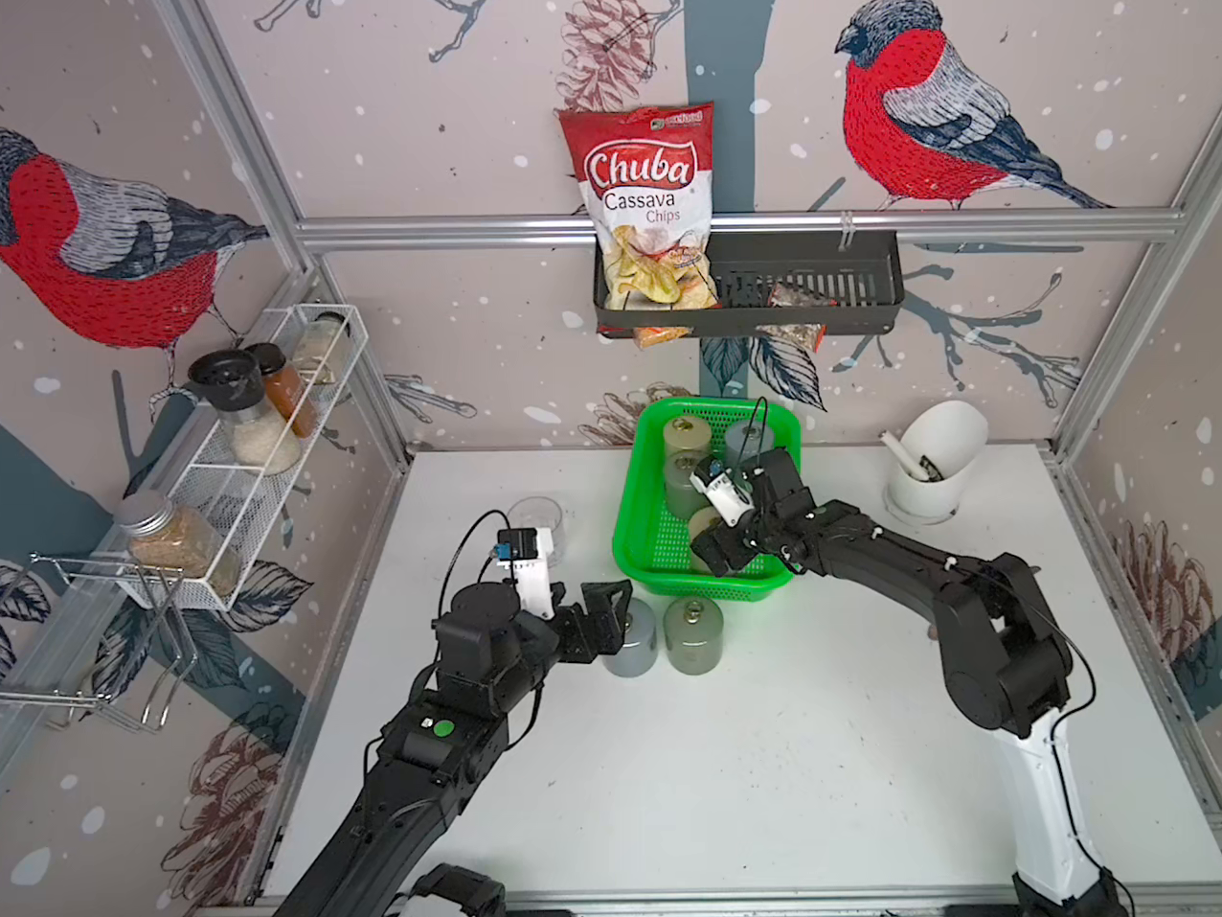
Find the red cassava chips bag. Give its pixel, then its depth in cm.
(651, 187), 83.1 cm
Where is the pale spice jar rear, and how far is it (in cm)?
(318, 348), 86.4 cm
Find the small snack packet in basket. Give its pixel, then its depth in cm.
(781, 293), 93.3 cm
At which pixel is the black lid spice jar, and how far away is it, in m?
(230, 380), 0.691 m
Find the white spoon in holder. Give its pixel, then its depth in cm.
(886, 436), 103.8 cm
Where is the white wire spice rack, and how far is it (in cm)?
(241, 441), 74.6 cm
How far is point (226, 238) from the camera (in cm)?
84.4
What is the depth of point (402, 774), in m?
0.53
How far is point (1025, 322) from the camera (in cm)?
112.5
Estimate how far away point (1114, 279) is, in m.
1.06
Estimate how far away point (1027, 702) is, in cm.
58.3
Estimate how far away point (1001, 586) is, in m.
0.58
